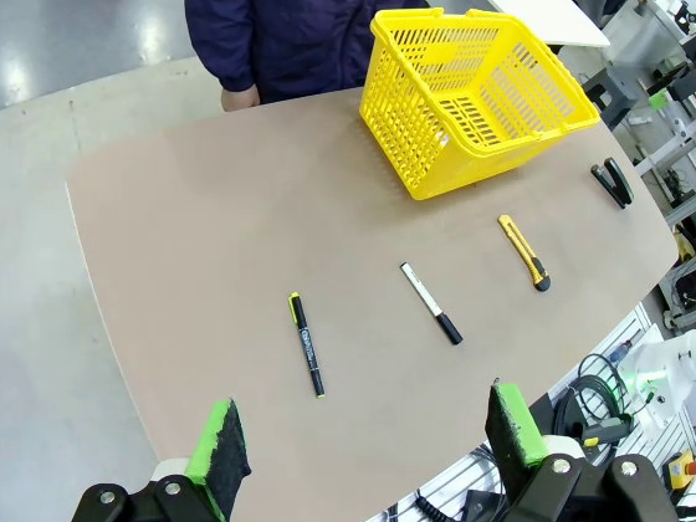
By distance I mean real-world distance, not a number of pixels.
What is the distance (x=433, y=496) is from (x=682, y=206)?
2145mm

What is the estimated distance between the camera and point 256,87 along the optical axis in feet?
2.444

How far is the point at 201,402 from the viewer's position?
0.481 m

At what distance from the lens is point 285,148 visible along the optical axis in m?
0.653

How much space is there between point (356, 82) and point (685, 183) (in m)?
3.435

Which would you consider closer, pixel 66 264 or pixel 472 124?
pixel 472 124

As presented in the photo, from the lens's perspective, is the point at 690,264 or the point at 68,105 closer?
the point at 68,105

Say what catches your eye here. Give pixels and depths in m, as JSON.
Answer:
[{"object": "thin black pen", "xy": [308, 346], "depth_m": 0.543}]

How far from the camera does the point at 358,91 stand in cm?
74.9

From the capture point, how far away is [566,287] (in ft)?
2.395

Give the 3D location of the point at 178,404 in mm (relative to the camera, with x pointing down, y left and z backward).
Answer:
(164, 193, -471)

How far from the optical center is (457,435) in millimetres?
562

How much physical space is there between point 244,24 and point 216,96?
1.244 m

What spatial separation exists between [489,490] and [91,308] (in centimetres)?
124.8

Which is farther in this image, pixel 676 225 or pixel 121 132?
pixel 676 225

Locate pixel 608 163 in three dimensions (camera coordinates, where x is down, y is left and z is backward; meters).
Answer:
(-0.214, -0.572, -0.858)

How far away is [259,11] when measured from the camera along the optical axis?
610mm

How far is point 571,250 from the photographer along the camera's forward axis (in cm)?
77.1
